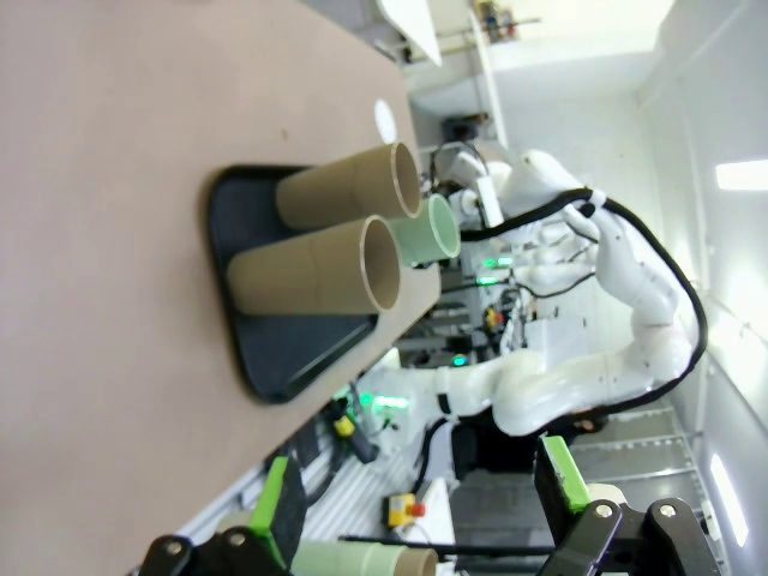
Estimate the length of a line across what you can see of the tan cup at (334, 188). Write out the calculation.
Physical size ≈ 16.8 cm
Edges: (276, 195), (418, 178)
Apparent size = √((418 - 276)² + (195 - 178)²) = 143 px
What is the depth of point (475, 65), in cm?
333.8
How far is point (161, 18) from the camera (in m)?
0.34
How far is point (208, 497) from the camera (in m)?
0.36
